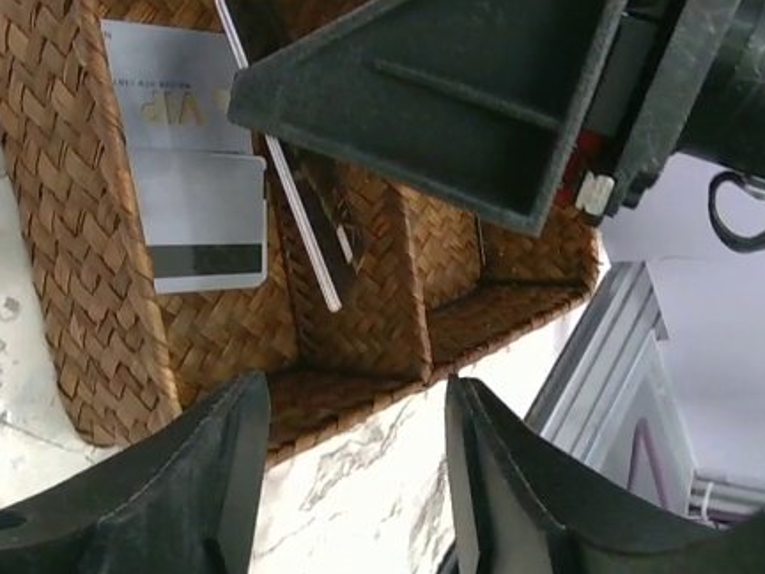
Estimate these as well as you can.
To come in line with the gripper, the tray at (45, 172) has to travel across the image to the right.
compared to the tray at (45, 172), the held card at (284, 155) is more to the right in this shot.
